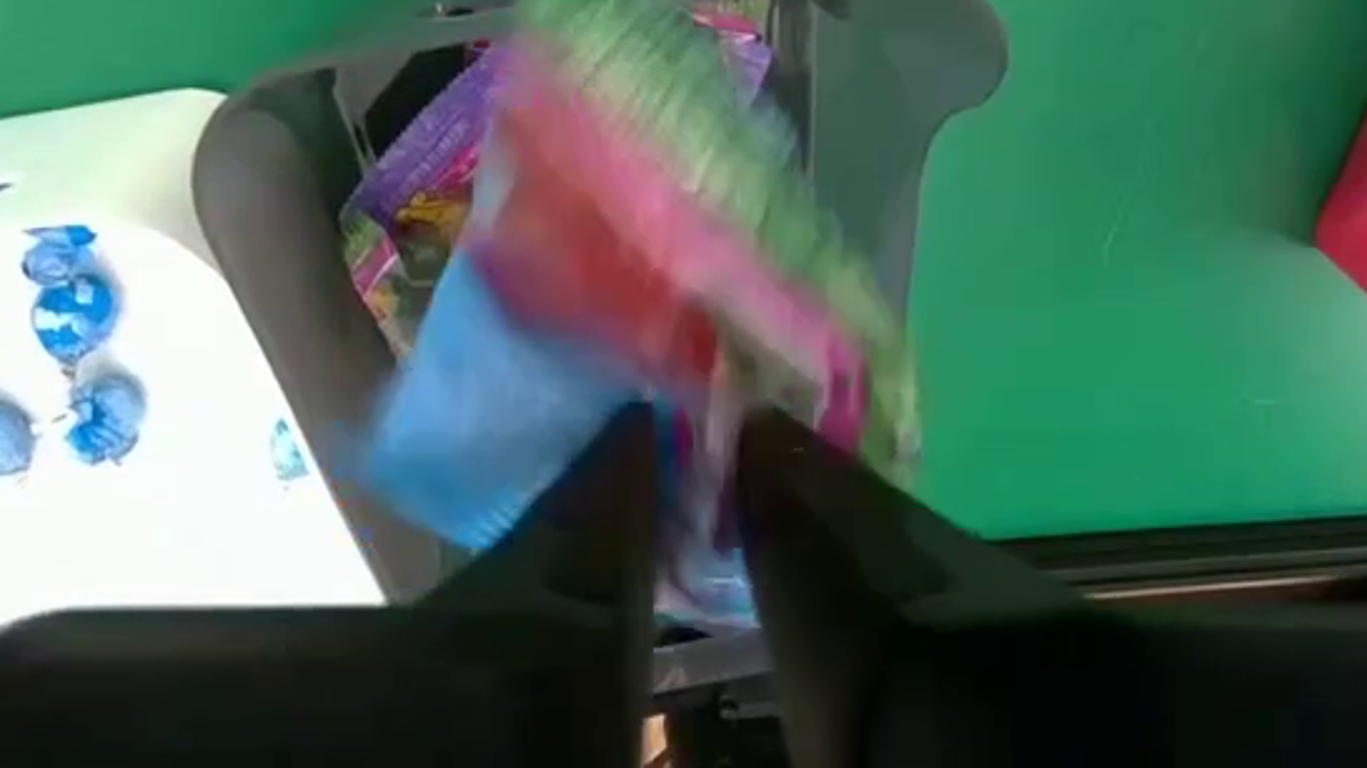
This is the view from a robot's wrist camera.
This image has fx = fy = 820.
1. how wide would u say the blue-wrapped lollipop seen at <108, 396> is
Report lengths in inches.
Probably around 0.7 inches.
2. What's the camera depth reading for the blue-wrapped lollipop seen at <108, 396>? Report lengths in inches.
I'd say 9.4 inches.
3. Estimate depth: the blue-wrapped sweet seen at <76, 306>. Report lengths in inches.
8.3 inches from the camera.
4. From the blue-wrapped sweet seen at <76, 306>, how far is the blue-wrapped lollipop seen at <108, 396>? Report lengths in inches.
Around 1.6 inches, point to point.
